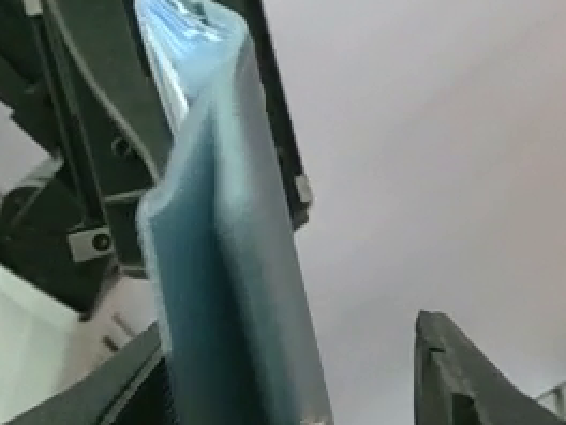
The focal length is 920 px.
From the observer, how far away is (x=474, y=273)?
762 mm

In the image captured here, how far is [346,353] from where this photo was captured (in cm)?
81.4

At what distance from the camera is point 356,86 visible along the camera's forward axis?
717 mm

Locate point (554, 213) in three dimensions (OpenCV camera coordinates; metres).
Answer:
(0.219, 0.001, 0.729)

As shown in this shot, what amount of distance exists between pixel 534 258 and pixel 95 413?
0.685 metres

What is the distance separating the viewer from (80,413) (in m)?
0.103

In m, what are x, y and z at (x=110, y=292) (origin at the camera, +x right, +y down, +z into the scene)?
(-0.081, 0.038, 0.443)

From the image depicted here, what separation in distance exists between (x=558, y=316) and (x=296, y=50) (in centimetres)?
31.1

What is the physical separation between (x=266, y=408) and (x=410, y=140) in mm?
611

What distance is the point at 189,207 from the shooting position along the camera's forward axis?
118 millimetres

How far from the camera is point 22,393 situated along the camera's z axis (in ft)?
1.498

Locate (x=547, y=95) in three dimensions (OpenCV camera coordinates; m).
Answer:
(0.204, -0.089, 0.694)

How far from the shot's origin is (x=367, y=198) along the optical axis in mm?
754

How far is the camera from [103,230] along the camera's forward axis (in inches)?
11.78

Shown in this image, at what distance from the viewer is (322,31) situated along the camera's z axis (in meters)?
0.704

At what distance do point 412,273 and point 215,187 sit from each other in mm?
663

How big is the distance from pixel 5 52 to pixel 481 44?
0.411m
